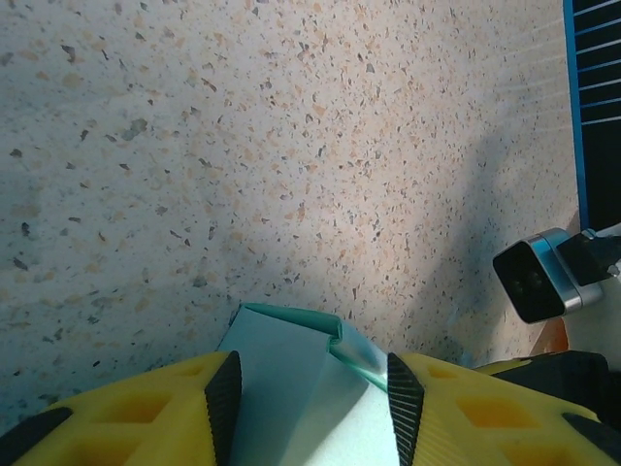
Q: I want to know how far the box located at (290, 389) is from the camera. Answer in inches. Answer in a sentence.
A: The depth is 3.4 inches.
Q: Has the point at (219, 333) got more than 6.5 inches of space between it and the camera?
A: no
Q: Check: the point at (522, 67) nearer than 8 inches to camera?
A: no
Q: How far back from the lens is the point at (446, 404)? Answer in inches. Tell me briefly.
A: Close to 2.5 inches.
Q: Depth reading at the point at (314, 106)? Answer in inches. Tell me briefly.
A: 5.3 inches from the camera.
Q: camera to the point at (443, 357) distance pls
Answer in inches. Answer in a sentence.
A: I'd estimate 8.0 inches.
